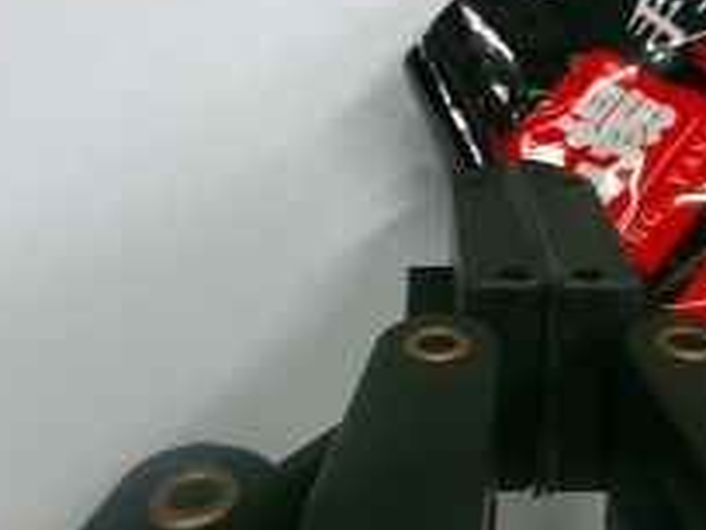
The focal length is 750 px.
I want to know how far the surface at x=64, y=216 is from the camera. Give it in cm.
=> about 11.8 cm
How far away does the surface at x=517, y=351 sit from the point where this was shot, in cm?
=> about 7.8 cm
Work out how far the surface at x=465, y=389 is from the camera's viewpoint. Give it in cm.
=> about 6.7 cm
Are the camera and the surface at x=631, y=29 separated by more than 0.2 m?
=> no
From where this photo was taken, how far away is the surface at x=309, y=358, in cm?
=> about 10.7 cm
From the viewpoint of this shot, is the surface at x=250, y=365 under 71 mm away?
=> no
